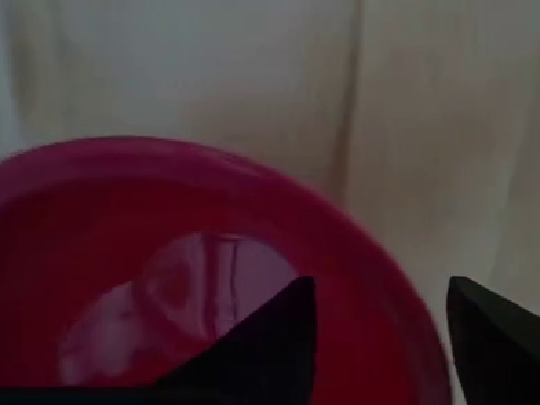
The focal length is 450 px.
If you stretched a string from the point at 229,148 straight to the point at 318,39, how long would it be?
approximately 3.8 cm
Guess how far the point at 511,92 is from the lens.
approximately 11.1 cm
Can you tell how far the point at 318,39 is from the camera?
approximately 11.7 cm
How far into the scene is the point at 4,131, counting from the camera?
approximately 14.1 cm
